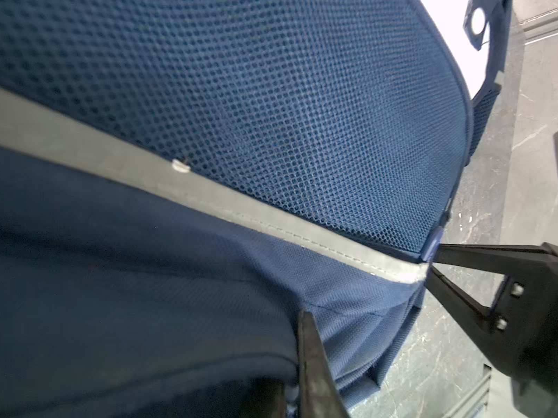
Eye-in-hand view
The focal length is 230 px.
Please tell me the depth of the surface at (335, 149) as seen from the camera. Use m. Leave out the unit.
0.086
Give me the range from the camera to the surface at (258, 19). Use m. Leave out the unit.
0.064
Where along the depth axis is the surface at (389, 23), counting from the camera in m? Leave out the unit.
0.085
i need the depth for the surface at (206, 149)
Use m. Leave out the unit.
0.067
Camera-wise, the surface at (520, 124) or the surface at (470, 68), which is closer?
surface at (470, 68)
